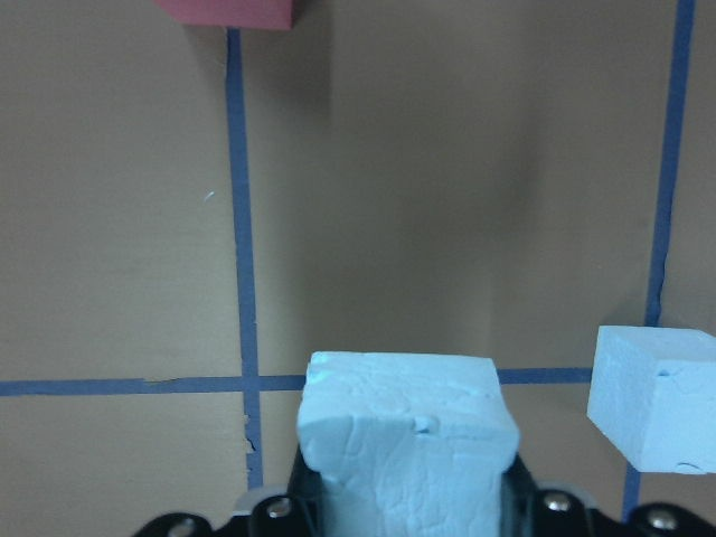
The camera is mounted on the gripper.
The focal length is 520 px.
[request] What's the depth to pixel <144, 57> in mm?
[reply] about 280 mm
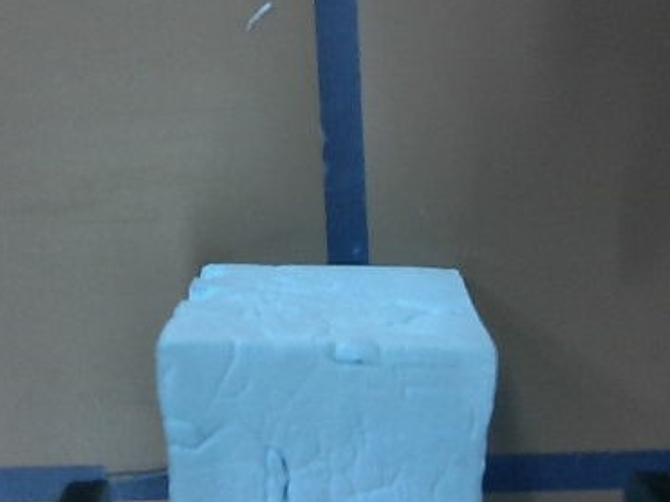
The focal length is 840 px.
[request] What's the depth to pixel <551, 260> in mm?
[reply] about 201 mm
